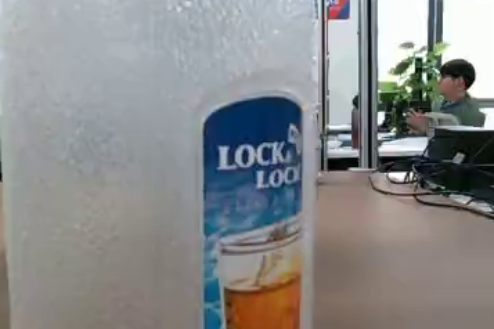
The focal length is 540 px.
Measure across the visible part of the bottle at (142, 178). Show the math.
Actual size ≈ 8.1 cm
Edges: (3, 178), (316, 178)
Size in pixels = 316 - 3 = 313 px
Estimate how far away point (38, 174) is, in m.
0.122
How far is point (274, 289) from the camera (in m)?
0.133
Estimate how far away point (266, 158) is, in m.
0.127
